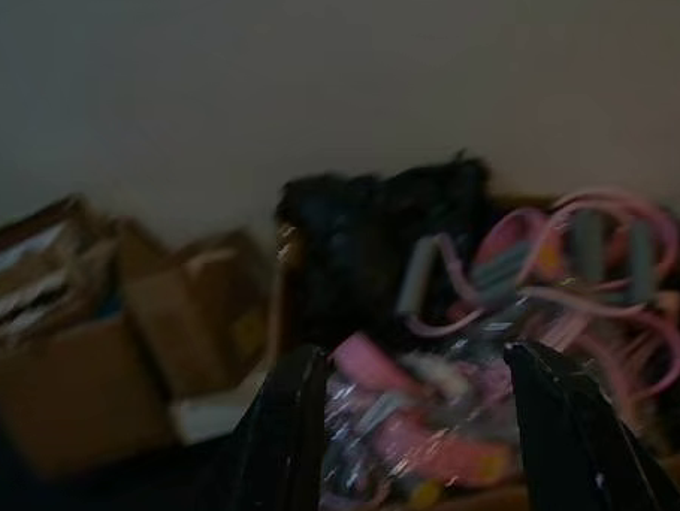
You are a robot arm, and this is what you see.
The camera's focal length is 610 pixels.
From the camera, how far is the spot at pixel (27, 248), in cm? The spot at pixel (27, 248) sits about 96.8 cm away.
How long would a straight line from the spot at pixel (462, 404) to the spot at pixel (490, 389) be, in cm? Around 4.2 cm.
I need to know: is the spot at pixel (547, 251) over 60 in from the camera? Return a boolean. False
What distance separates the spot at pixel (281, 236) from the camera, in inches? Approximately 33.6 in.
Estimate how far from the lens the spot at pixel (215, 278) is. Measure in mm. Maybe 948 mm.
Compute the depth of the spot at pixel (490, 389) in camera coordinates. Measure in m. Depth: 0.648 m.
